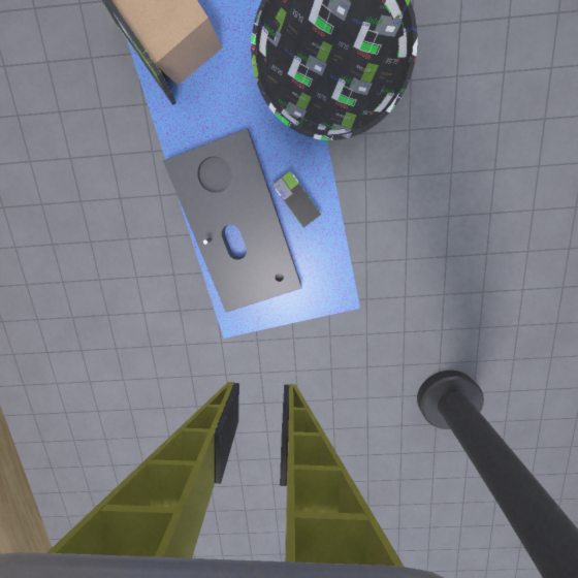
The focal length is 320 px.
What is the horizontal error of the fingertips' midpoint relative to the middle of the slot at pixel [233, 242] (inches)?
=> 3
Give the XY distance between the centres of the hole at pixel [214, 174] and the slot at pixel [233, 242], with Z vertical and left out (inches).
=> 3
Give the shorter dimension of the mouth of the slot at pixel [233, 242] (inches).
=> 1
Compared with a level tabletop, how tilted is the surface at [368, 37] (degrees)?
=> 35
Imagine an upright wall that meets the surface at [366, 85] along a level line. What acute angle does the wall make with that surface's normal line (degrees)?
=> 34
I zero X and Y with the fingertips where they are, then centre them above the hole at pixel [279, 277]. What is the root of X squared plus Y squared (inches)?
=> 1
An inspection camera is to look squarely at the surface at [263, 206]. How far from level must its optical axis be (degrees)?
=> 90
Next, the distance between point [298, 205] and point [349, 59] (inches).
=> 7
